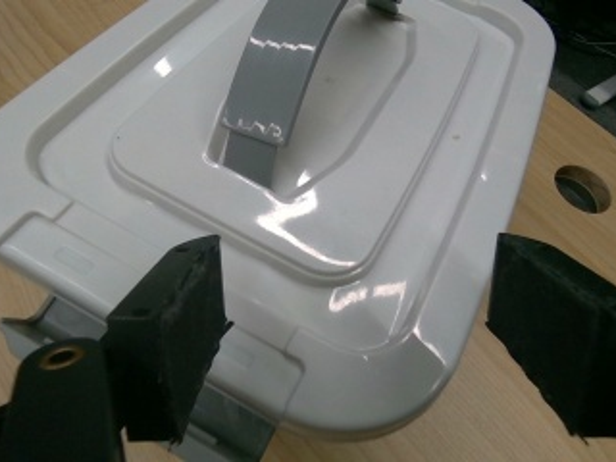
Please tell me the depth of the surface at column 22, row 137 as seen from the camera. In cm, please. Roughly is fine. Estimated at 14 cm.
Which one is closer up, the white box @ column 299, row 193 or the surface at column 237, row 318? The surface at column 237, row 318, I think.
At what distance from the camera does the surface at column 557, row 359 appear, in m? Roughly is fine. The surface at column 557, row 359 sits about 0.07 m away.
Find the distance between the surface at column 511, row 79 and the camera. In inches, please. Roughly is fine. Estimated at 7 in.
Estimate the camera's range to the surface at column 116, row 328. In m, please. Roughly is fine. 0.06 m, roughly.
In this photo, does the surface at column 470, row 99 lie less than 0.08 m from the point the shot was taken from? no
